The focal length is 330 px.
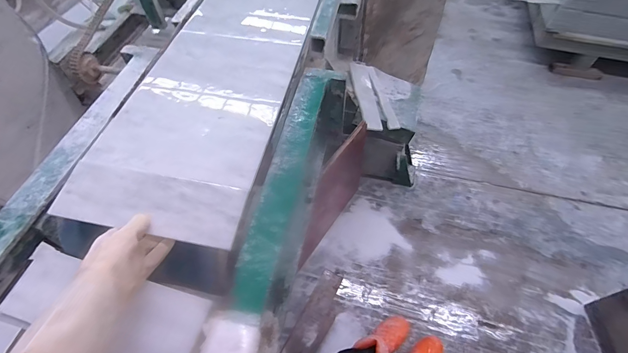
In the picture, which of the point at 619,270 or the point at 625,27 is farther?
the point at 625,27

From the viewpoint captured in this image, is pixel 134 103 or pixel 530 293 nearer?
pixel 134 103

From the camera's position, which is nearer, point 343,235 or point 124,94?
point 124,94

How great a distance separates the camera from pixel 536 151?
1.487 meters

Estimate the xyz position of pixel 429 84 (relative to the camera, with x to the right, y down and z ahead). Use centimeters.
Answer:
(63.5, -50.6, 178.6)

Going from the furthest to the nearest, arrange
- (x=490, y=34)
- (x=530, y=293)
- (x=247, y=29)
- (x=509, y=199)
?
(x=490, y=34), (x=509, y=199), (x=530, y=293), (x=247, y=29)

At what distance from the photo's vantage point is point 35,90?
128.1 cm

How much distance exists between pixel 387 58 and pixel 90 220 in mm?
1254

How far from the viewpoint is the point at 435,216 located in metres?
1.331

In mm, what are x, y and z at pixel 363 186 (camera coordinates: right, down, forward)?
(217, 45, 1418)

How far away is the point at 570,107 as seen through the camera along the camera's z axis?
1.622m

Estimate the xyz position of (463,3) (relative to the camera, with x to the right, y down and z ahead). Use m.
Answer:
(1.048, -1.217, 2.282)

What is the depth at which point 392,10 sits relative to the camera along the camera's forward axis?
4.074 feet

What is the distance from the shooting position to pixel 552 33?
1706 mm

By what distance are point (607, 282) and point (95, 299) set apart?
1.538 m

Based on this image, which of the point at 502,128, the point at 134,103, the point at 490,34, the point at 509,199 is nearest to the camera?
the point at 134,103

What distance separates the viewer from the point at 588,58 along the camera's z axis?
1748mm

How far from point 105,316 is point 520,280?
1.296 m

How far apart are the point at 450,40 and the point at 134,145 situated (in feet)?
6.427

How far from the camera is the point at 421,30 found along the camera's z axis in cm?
143.8

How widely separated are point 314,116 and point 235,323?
40.7cm

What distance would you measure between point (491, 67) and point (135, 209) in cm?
198.2

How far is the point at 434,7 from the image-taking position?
1400 millimetres
